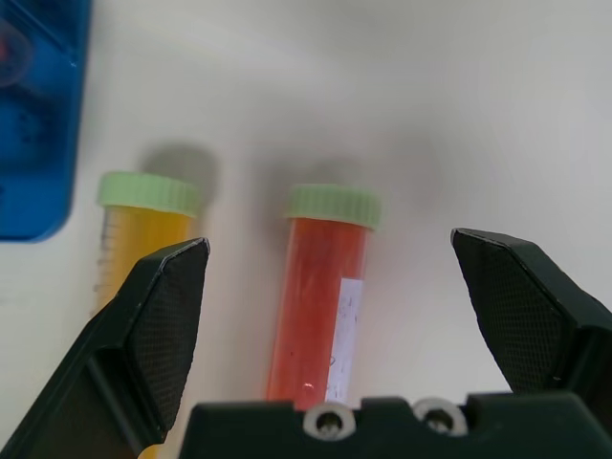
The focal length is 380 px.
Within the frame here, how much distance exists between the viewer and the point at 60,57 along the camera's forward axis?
0.146m

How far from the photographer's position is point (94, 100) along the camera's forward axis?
0.158m

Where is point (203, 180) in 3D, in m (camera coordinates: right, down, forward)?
(-0.039, -0.019, 0.153)

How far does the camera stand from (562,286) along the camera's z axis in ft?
0.218

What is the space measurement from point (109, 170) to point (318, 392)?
11.9 centimetres

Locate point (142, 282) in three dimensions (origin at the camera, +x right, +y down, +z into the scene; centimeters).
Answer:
(-3.0, 1.0, 7.1)

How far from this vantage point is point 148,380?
6.6 cm

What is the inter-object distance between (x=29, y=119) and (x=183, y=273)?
11.2cm

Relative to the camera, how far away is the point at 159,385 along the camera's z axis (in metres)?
0.069

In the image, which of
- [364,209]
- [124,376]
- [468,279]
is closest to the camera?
[124,376]

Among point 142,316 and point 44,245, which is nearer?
point 142,316

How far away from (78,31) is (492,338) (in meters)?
0.177

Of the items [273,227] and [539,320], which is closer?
[539,320]

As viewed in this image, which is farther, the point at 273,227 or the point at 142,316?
the point at 273,227

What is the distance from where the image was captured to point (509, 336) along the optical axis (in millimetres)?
78

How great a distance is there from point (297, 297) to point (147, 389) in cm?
7.0

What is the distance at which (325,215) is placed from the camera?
0.419 ft

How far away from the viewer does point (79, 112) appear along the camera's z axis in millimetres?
154

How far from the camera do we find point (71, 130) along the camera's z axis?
0.490 ft

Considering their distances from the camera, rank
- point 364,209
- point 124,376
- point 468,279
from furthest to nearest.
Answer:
point 364,209 → point 468,279 → point 124,376

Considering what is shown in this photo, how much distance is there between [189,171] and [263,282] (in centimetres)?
5.4

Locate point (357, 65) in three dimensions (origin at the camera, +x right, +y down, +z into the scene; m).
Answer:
(0.024, -0.068, 0.158)

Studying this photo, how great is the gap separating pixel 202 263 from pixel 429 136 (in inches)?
4.18
